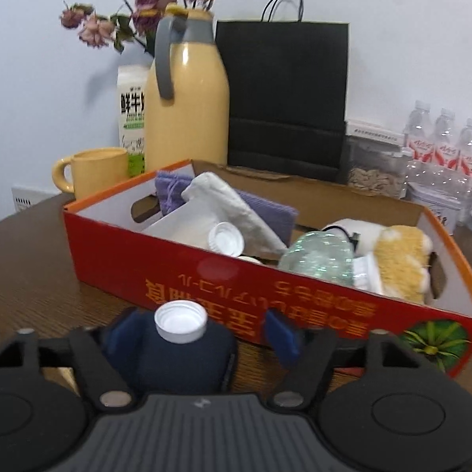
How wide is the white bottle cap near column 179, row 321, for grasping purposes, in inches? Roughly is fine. 1 in
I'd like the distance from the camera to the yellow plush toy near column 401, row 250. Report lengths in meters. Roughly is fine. 0.21 m
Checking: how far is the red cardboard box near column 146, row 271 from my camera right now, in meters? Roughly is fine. 0.20 m
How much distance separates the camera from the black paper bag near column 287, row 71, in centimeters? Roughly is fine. 43 cm
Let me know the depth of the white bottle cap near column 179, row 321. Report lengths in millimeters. 158 mm
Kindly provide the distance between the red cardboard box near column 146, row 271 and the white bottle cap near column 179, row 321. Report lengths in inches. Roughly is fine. 2 in
